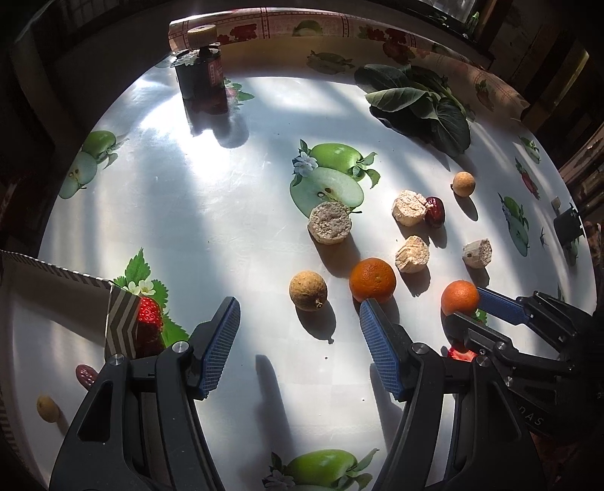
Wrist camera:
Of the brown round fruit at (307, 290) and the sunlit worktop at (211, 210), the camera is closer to the brown round fruit.
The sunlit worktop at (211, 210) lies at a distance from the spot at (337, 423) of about 17.9 cm.
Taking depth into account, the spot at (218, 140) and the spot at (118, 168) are 11.0 cm apart.
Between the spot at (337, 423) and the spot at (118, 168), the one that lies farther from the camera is the spot at (118, 168).
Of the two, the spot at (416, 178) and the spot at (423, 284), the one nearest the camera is the spot at (423, 284).
